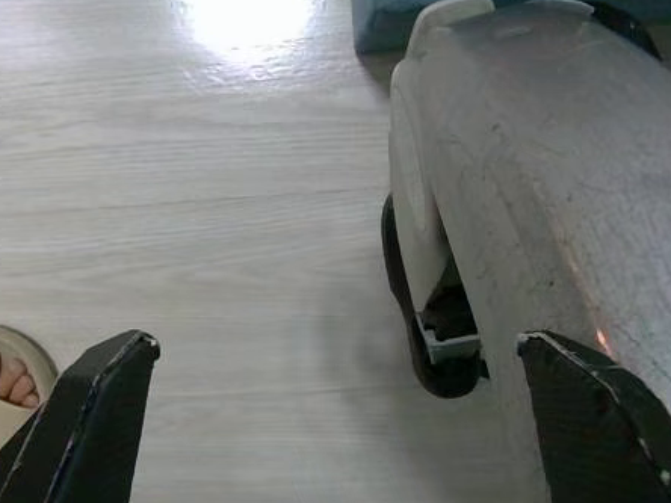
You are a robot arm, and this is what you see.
the surface at (x=180, y=157) range from camera: 54 centimeters.
the surface at (x=212, y=86) depth value: 53 centimeters.
est. distance the surface at (x=268, y=139) to the surface at (x=212, y=86): 7 centimeters.
the surface at (x=68, y=464) depth value: 7 centimeters.
distance camera to the surface at (x=191, y=500): 59 centimeters.
